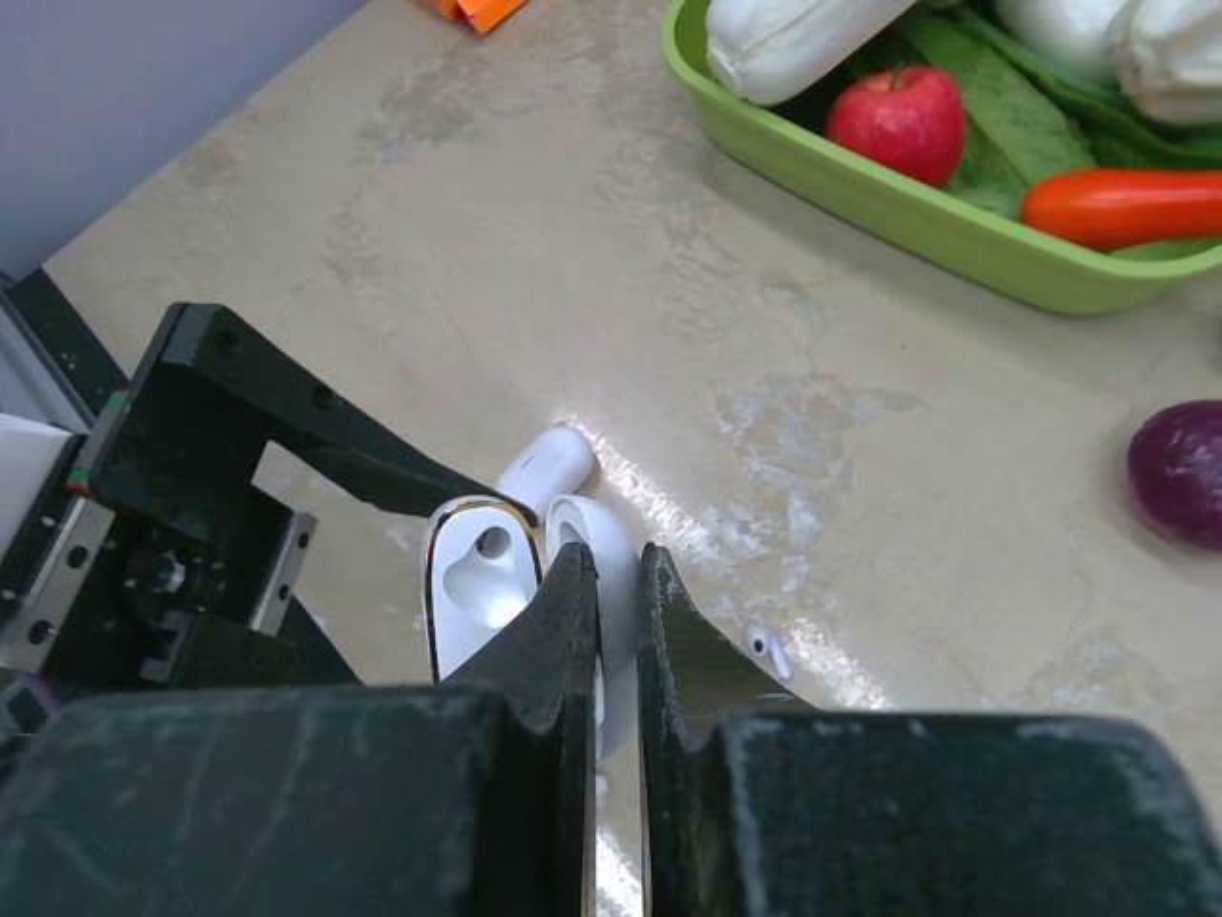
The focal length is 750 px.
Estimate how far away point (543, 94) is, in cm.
56.5
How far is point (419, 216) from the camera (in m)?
0.54
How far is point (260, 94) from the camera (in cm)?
62.1
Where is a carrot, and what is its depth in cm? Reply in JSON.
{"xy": [1096, 209], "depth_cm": 37.0}
